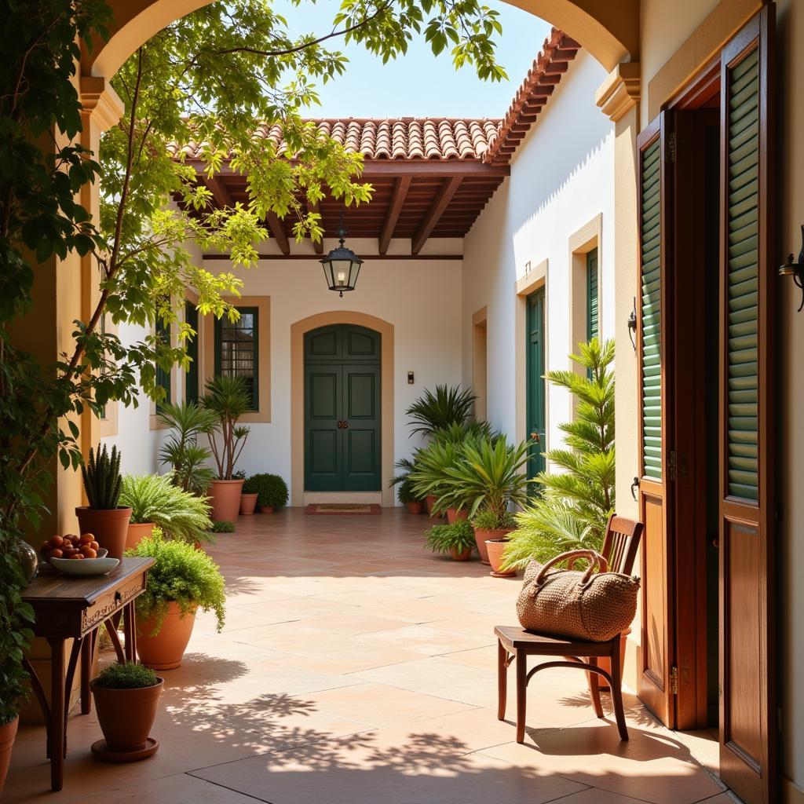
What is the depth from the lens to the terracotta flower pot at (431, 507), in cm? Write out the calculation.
Edge pixels: (434, 495), (429, 517)
True size across the view ≈ 27.7 cm
Size in pixels = √((434 − 429)² + (517 − 495)²) = 23 px
Focal length ≈ 1000 px
Depth = focal length × true size / size in pixels = 1000 × 27.7 / 23 = 1204.3 cm
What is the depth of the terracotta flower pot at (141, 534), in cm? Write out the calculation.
Edge pixels: (126, 536), (152, 536)
True size across the view ≈ 16.3 cm
Size in pixels = 152 − 126 = 26 px
Depth = focal length × true size / size in pixels = 1000 × 16.3 / 26 = 626.9 cm
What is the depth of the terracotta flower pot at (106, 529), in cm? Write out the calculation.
Edge pixels: (75, 512), (131, 512)
True size across the view ≈ 23.9 cm
Size in pixels = 131 − 75 = 56 px
Depth = focal length × true size / size in pixels = 1000 × 23.9 / 56 = 426.8 cm
